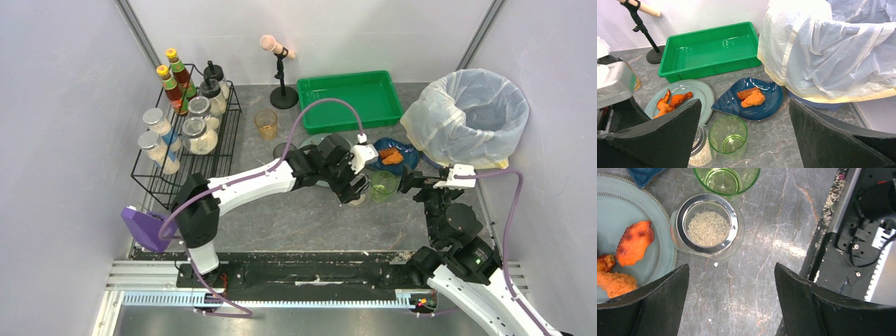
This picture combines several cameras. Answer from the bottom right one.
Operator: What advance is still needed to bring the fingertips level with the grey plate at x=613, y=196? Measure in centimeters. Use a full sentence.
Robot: To be level with the grey plate at x=613, y=196, the gripper must still advance 14.3 cm.
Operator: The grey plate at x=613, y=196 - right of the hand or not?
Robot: No.
